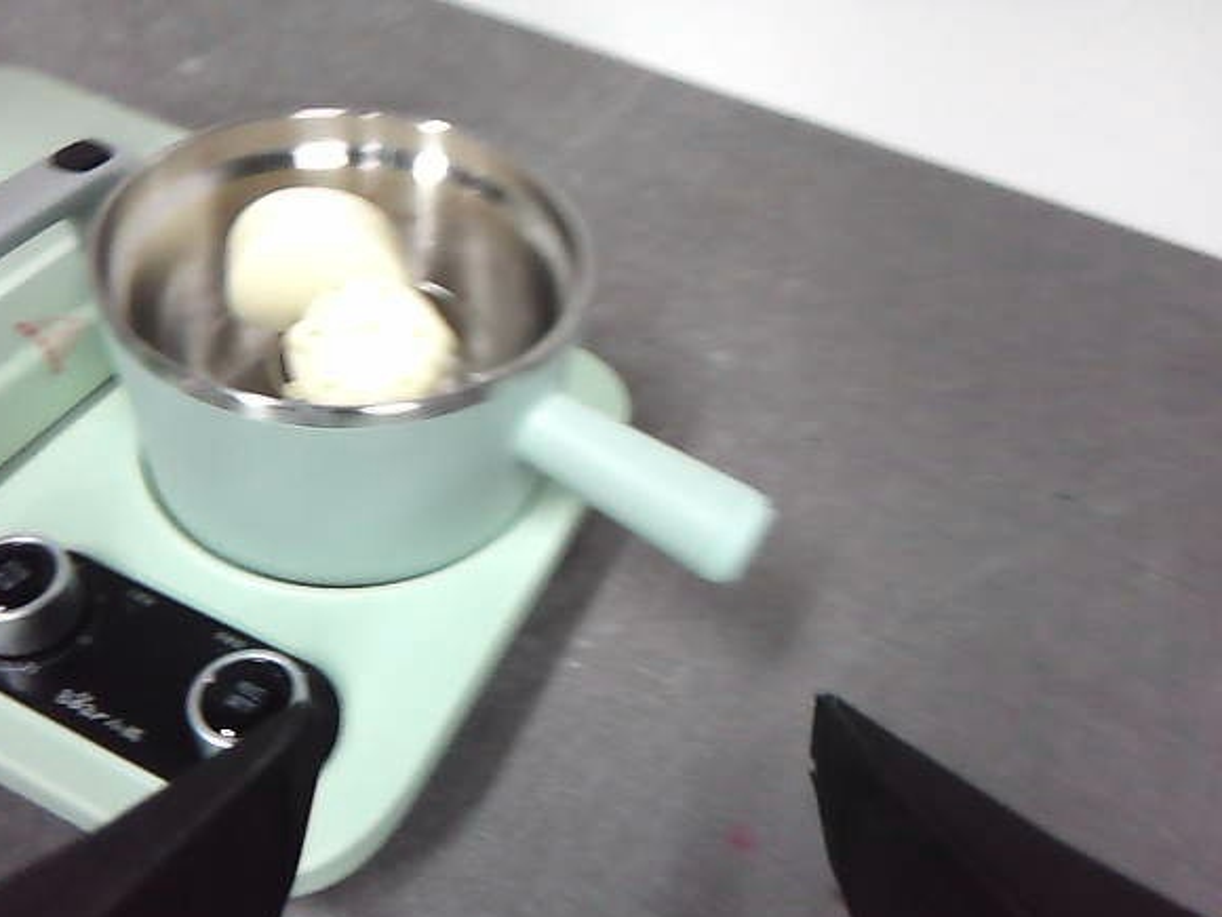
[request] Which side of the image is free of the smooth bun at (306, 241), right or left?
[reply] right
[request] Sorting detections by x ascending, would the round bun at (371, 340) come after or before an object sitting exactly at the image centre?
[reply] before
